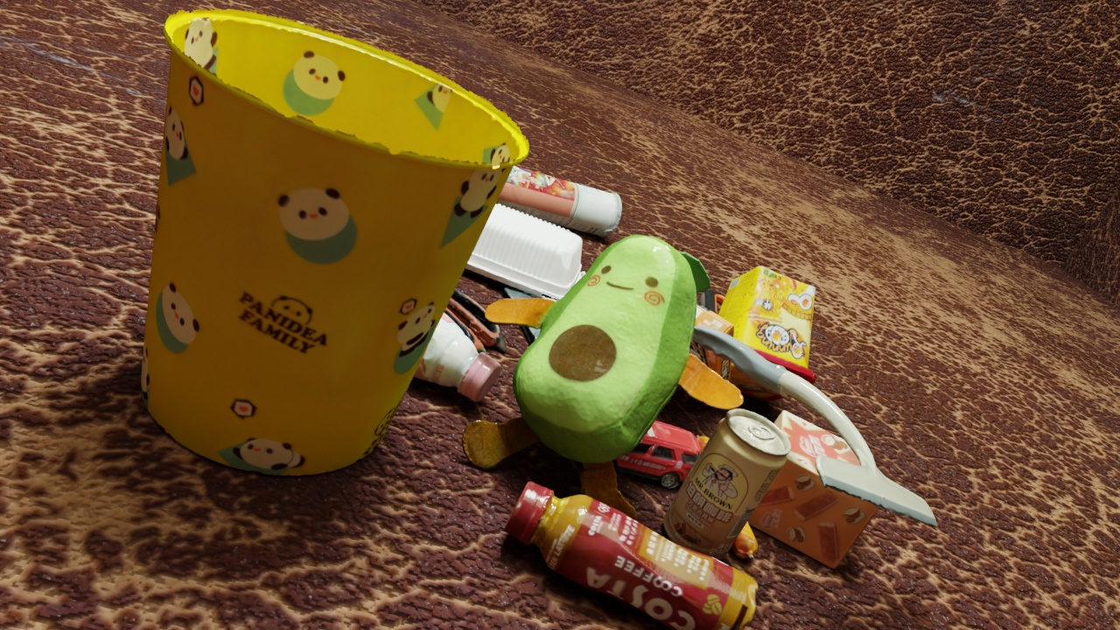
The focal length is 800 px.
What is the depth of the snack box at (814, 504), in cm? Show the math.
Edge pixels: (783, 411), (833, 568)
Real size ≈ 15.0 cm
Size in the image = √((833 - 783)² + (568 - 411)²) = 165 px
Distance = focal length × real size / size in the image = 800 × 15.0 / 165 = 72.7 cm
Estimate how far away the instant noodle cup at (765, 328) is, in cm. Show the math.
Edge pixels: (767, 267), (767, 399)
Real size ≈ 15.0 cm
Size in the image = 399 - 267 = 132 px
Distance = focal length × real size / size in the image = 800 × 15.0 / 132 = 90.9 cm
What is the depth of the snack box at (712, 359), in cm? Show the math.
Edge pixels: (715, 312), (734, 407)
Real size ≈ 10.1 cm
Size in the image = √((734 - 715)² + (407 - 312)²) = 97 px
Distance = focal length × real size / size in the image = 800 × 10.1 / 97 = 83.3 cm
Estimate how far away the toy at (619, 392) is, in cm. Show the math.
Edge pixels: (468, 458), (701, 263)
Real size ≈ 24.4 cm
Size in the image = √((701 - 468)² + (458 - 263)²) = 304 px
Distance = focal length × real size / size in the image = 800 × 24.4 / 304 = 64.2 cm
